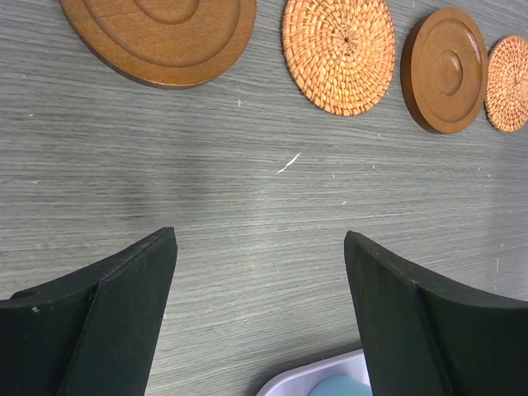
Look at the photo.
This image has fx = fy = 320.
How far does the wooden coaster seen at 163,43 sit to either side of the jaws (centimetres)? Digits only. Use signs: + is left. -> 5.5
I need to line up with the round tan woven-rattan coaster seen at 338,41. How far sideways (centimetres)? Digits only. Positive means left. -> -5.7
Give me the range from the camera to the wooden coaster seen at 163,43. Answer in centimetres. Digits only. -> 18.1
